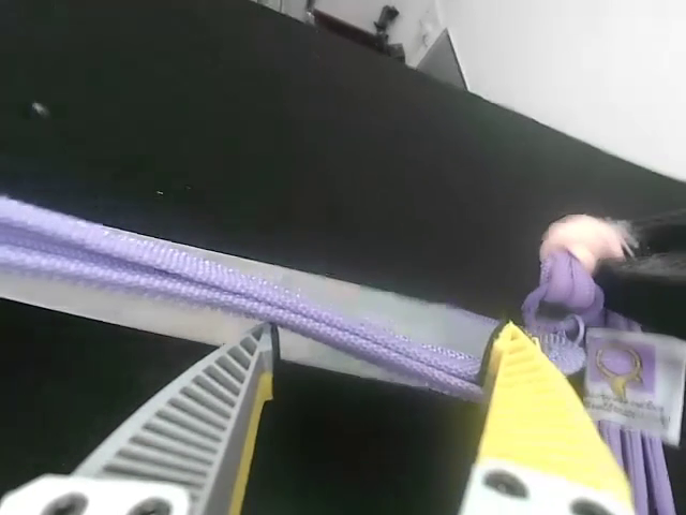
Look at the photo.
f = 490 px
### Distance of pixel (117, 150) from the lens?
Roughly 12.0 inches.

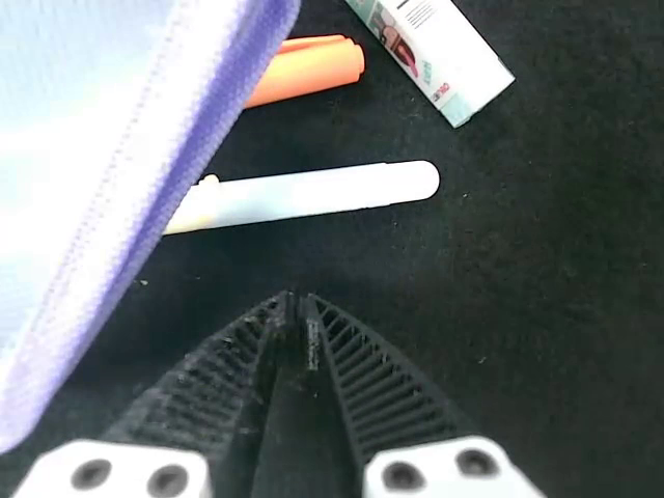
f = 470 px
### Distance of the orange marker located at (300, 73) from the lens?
Roughly 5.6 inches.

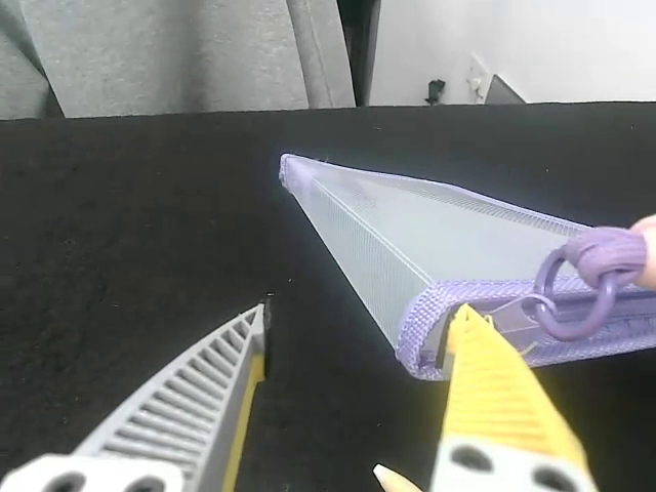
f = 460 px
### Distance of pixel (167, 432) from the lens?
Roughly 3.2 inches.

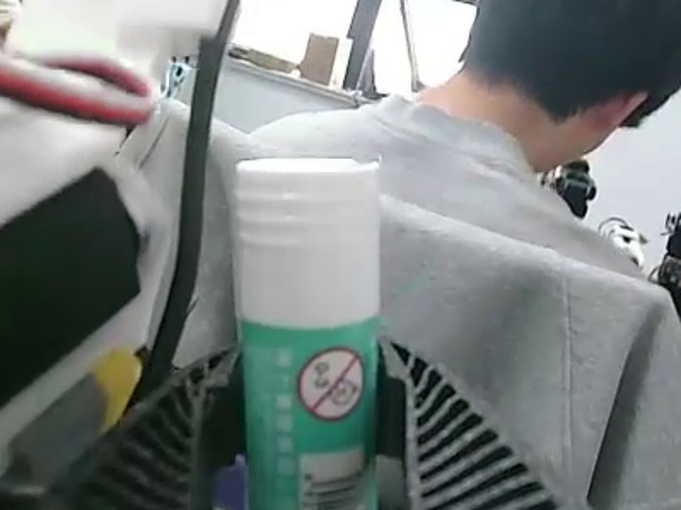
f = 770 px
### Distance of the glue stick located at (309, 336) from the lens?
Roughly 4.7 inches.

